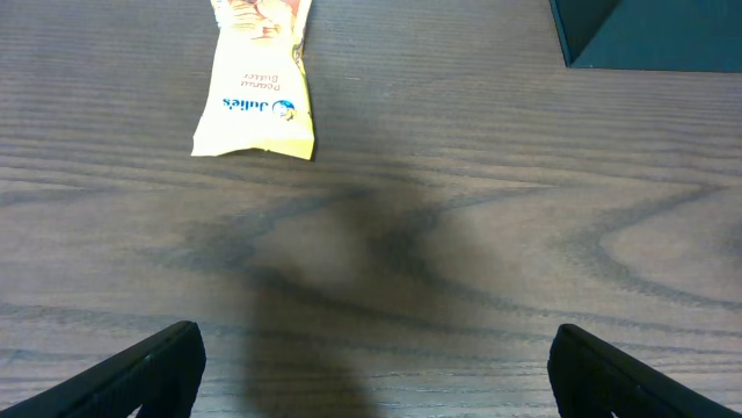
How far is the yellow packet from the tool's pointing line, up or down, in the wrist camera image? -> 27 mm up
What direction, left or right, puts the gripper in line with the yellow packet? -> Left
Along the approach axis, how far is the yellow packet ahead of the jaws? -> Approximately 137 mm
